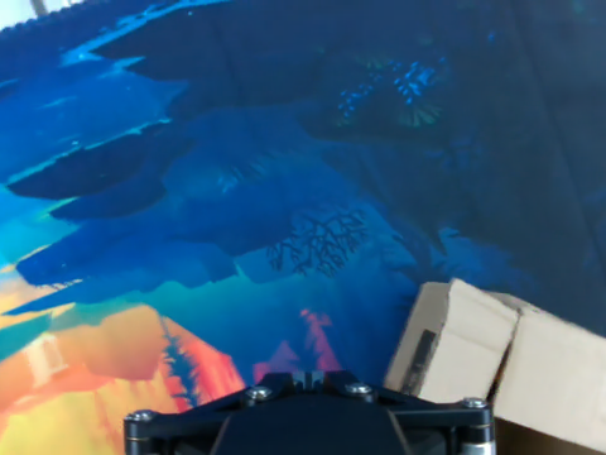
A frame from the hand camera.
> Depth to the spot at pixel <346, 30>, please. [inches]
Maybe 16.7 inches.
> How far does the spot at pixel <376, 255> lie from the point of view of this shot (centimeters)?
Approximately 42.5 centimeters.
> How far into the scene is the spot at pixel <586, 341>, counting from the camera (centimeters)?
29.7 centimeters or so.
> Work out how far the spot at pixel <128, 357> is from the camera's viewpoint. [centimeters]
Looks like 39.5 centimeters.
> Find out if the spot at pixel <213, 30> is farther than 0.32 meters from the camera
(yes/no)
yes
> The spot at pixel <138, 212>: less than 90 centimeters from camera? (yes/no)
yes
